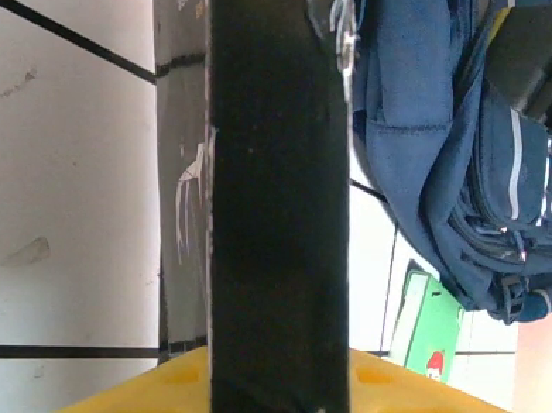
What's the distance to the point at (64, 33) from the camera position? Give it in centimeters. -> 17.4 cm
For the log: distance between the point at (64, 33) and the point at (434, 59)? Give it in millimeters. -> 181 mm
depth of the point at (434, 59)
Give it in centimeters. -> 27.8 cm
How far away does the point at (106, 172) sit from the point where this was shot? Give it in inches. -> 7.6 in
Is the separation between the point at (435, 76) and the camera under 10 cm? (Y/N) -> N
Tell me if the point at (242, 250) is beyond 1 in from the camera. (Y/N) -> Y
